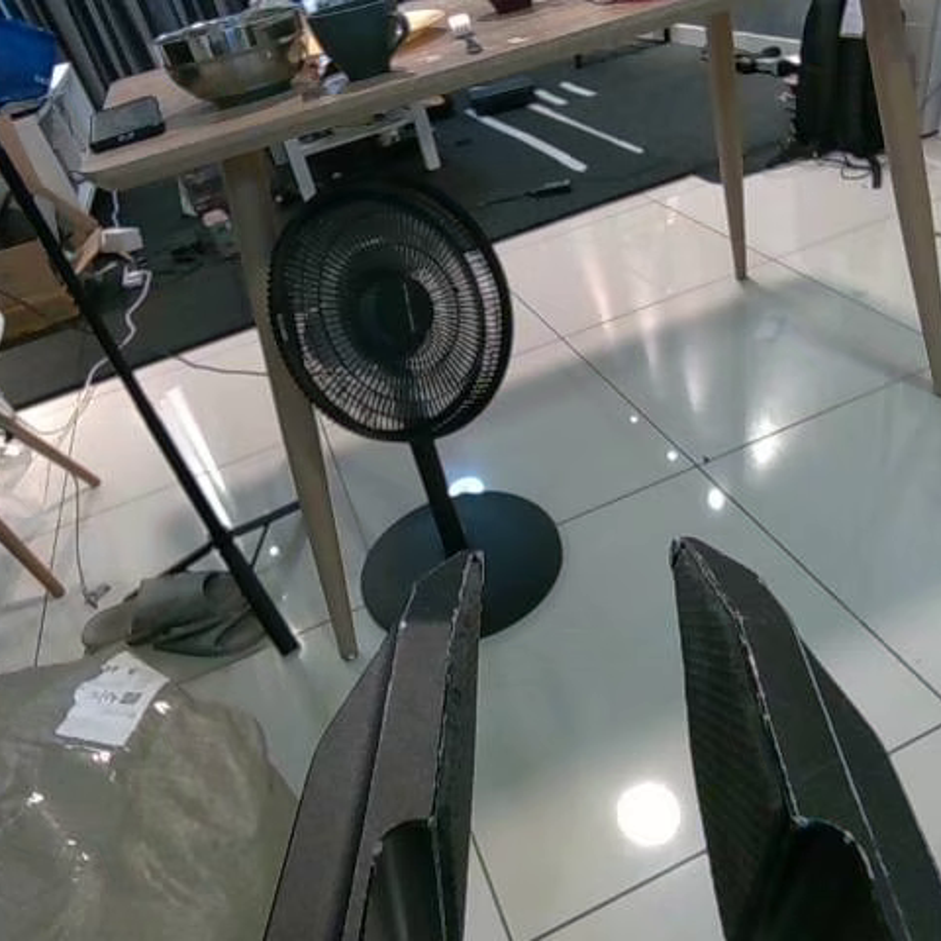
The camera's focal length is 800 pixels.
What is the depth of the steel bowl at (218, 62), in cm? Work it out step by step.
True span ≈ 13.5 cm
Opposite edges: (169, 74), (301, 43)
Span in pixels = √((301 − 169)² + (74 − 43)²) = 136 px
Distance = focal length × true span / span in pixels = 800 × 13.5 / 136 = 79.4 cm
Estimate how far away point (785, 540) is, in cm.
111.5
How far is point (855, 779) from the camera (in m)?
0.070
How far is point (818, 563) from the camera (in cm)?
107.2
